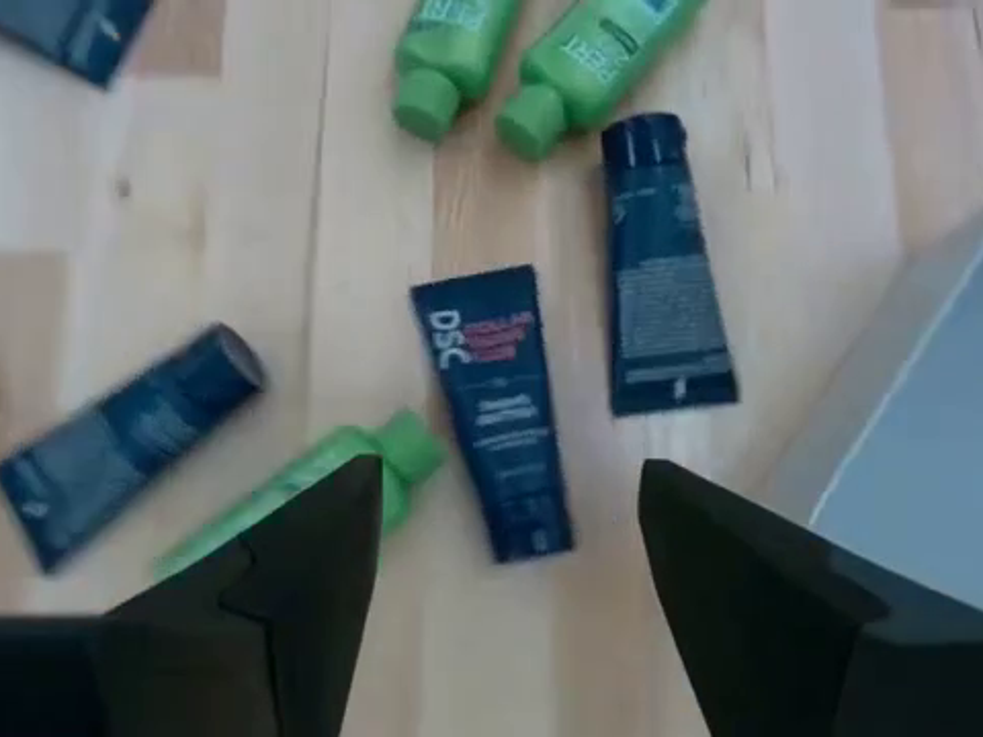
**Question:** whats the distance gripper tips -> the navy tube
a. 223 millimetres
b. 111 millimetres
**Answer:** b.

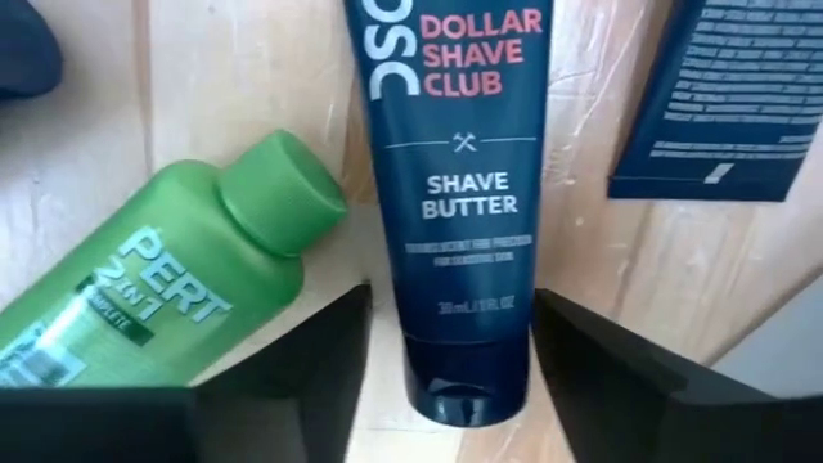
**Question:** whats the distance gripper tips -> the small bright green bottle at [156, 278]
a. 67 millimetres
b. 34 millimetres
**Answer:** a.

